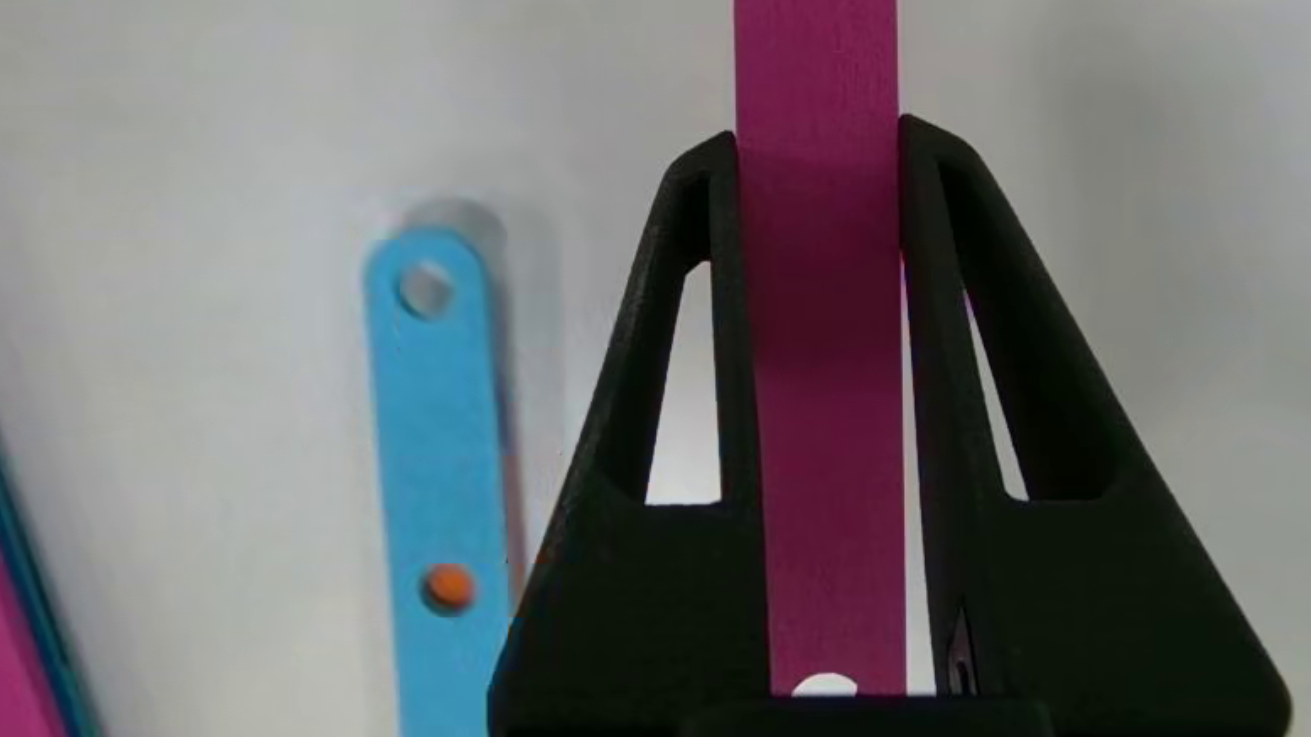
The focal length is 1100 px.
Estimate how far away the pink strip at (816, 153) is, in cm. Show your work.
Physical span ≈ 1.8 cm
Endpoints: (737, 155), (896, 152)
Span in the image = √((896 - 737)² + (155 - 152)²) = 159 px
Depth = focal length · physical span / span in the image = 1100 · 1.8 / 159 = 12.5 cm
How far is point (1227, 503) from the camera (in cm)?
18.3
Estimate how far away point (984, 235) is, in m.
0.118
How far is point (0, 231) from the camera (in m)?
0.192
